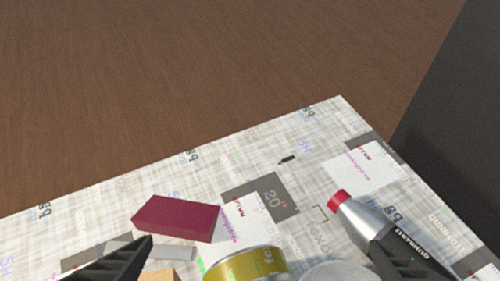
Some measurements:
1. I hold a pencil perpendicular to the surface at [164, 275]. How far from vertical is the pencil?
0 degrees
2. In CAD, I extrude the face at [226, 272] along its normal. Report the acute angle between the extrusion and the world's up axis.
26 degrees
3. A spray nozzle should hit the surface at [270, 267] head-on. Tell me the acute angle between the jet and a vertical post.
29 degrees
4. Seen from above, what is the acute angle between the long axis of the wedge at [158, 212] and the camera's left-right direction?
11 degrees
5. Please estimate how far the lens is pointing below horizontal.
51 degrees
